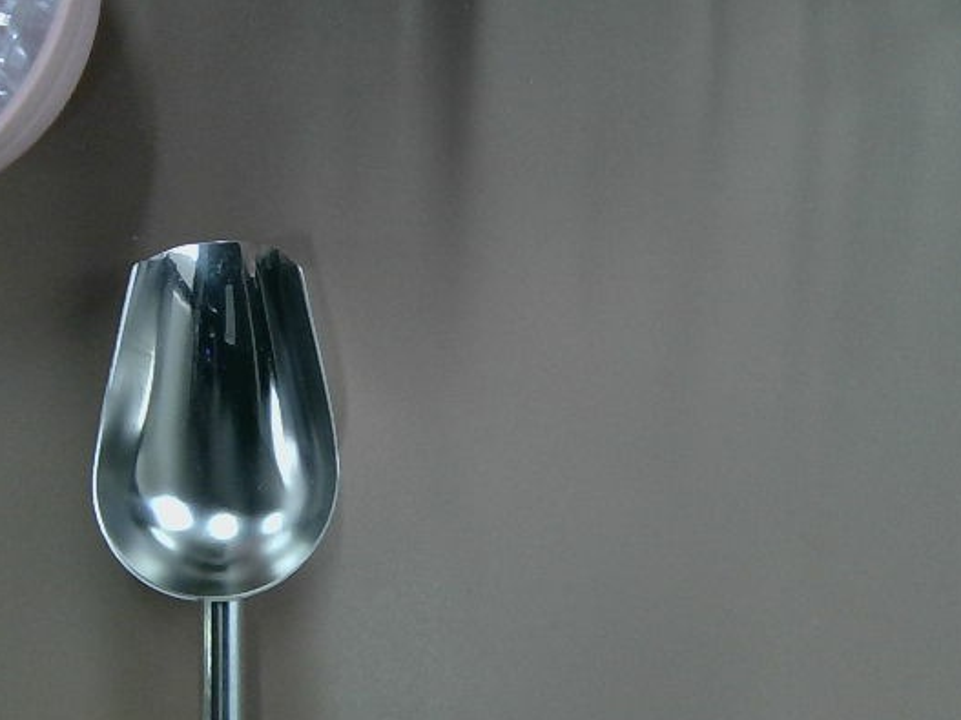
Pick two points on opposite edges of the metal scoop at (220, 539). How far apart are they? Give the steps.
Actual size ≈ 8.3 cm
Opposite edges: (99, 519), (309, 554)
Size in the image = sqrt((309 - 99)^2 + (554 - 519)^2) = 213 px
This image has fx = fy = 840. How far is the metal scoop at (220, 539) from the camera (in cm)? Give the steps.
Depth = focal length * actual size / size in the image = 840 * 8.3 / 213 = 32.7 cm
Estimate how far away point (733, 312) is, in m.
0.371
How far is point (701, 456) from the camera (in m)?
0.377
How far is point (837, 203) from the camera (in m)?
0.367
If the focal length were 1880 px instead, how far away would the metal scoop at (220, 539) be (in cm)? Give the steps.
Depth = focal length * actual size / size in the image = 1880 * 8.3 / 213 = 73.3 cm
